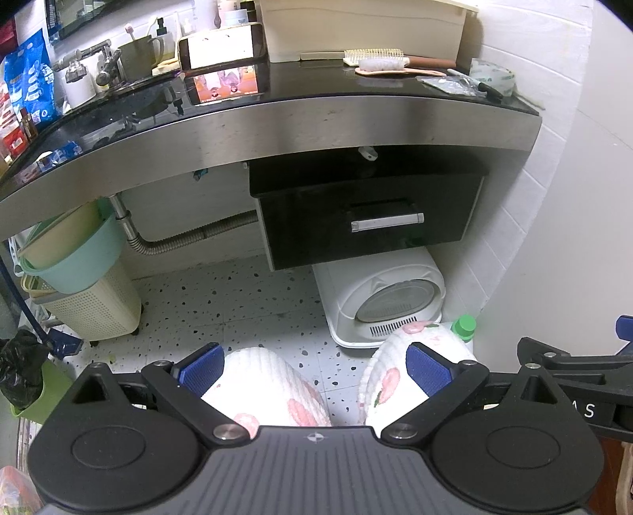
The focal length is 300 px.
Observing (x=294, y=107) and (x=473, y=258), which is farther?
(x=473, y=258)

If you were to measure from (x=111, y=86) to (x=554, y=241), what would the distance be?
1.066 metres

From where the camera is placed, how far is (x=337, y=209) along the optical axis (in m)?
0.525

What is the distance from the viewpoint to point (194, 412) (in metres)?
0.066

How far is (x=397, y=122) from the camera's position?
1.098 ft

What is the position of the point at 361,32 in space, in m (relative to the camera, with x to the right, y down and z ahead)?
(0.075, -0.430, 0.386)

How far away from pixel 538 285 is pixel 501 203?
0.187 m

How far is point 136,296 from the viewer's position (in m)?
0.979

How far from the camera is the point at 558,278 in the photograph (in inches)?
15.50

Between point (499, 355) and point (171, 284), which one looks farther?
point (171, 284)

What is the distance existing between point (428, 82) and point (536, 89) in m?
0.218

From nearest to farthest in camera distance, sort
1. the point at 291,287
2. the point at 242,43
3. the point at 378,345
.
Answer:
the point at 242,43
the point at 378,345
the point at 291,287

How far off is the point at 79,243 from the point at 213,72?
21.17 inches

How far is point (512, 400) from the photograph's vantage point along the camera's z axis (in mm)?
66

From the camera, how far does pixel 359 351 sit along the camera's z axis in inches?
37.00

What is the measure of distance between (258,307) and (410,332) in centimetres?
73.9

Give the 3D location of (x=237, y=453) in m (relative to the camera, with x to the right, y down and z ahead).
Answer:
(-0.017, 0.037, 0.052)

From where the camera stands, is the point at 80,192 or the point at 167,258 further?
the point at 167,258

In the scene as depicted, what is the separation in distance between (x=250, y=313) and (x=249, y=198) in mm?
412

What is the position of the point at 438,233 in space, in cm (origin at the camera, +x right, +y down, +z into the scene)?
(27.3, -9.6, 63.2)

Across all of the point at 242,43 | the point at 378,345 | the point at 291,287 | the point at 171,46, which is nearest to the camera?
the point at 242,43

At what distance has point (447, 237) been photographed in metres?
0.649

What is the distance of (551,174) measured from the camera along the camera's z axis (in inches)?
14.24
